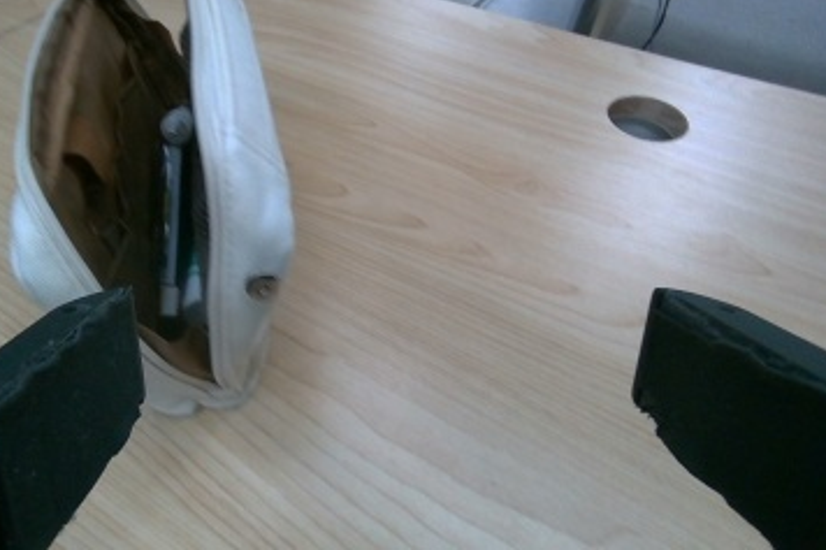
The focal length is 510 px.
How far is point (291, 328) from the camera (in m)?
0.239
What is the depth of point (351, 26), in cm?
41.0
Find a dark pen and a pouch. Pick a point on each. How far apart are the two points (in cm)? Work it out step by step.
Dark pen: at (172, 212), depth ≈ 22.4 cm
Pouch: at (237, 203), depth ≈ 14.7 cm
Gap in the image plane ≈ 4.5 cm
Depth gap = 22.4 - 14.7 = 7.7 cm
Distance = √(gap in the image plane² + depth gap²) = √(4.5² + 7.7²) = 8.9 cm
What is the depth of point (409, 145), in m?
0.318
